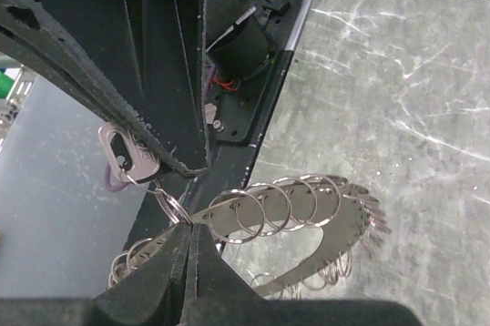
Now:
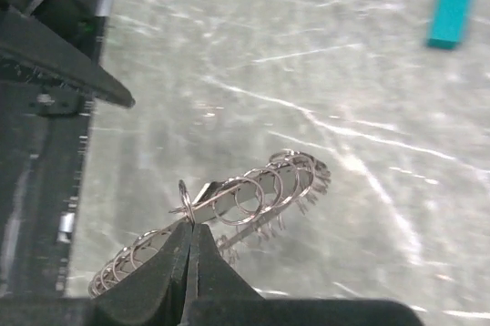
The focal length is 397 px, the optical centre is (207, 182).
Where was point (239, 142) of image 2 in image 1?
[429, 203]
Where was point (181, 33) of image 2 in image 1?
[374, 72]
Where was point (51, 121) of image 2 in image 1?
[219, 147]
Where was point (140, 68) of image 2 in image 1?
[320, 105]
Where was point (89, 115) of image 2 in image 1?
[258, 147]
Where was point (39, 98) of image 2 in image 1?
[211, 124]
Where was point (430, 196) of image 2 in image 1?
out of view
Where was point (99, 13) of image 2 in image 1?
[286, 47]
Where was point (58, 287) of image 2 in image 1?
hidden
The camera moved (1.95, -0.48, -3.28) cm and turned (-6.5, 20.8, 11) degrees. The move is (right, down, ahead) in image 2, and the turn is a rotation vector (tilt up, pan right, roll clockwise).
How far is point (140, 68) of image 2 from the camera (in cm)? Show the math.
Same point in image 1: (320, 105)
Lens distortion: small
With the camera's turn undone = (320, 105) rotated by (6.5, -20.8, -11) degrees = (154, 53)
Disparity in y = 53 - 68 = -15 px
Pixels from centre = 53 - 182 = -129 px
Depth = (focal length * move down - pixels from centre * move ahead) / disparity = (397 * (-0.48) - (-129) * (-3.28)) / (-15) = (-190.56 - 423.12) / (-15) = -613.68 / (-15) = 40.9 cm
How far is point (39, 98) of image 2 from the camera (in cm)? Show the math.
Same point in image 1: (211, 124)
Lens distortion: small
With the camera's turn undone = (211, 124) rotated by (6.5, -20.8, -11) degrees = (42, 86)
Disparity in y = 86 - 98 = -12 px
Pixels from centre = 86 - 182 = -96 px
Depth = (focal length * move down - pixels from centre * move ahead) / disparity = (397 * (-0.48) - (-96) * (-3.28)) / (-12) = (-190.56 - 314.88) / (-12) = -505.44 / (-12) = 42.1 cm
